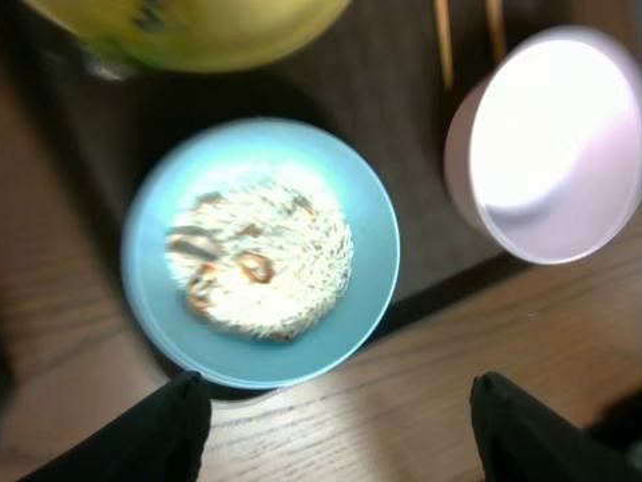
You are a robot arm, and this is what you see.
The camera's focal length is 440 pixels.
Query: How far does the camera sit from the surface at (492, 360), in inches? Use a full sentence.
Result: The surface at (492, 360) is at a depth of 11.3 inches.
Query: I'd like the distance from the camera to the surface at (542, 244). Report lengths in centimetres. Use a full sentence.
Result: The distance from the camera to the surface at (542, 244) is 23.5 centimetres.
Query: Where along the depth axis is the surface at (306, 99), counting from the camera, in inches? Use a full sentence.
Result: The camera is separated from the surface at (306, 99) by 9.2 inches.
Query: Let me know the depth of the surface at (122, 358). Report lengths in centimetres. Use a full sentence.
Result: From the viewpoint of this photo, the surface at (122, 358) is 22.6 centimetres away.
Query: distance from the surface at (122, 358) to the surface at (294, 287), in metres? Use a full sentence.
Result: A straight line from the surface at (122, 358) to the surface at (294, 287) would be 0.095 metres long.
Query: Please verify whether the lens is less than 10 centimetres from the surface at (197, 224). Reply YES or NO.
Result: NO
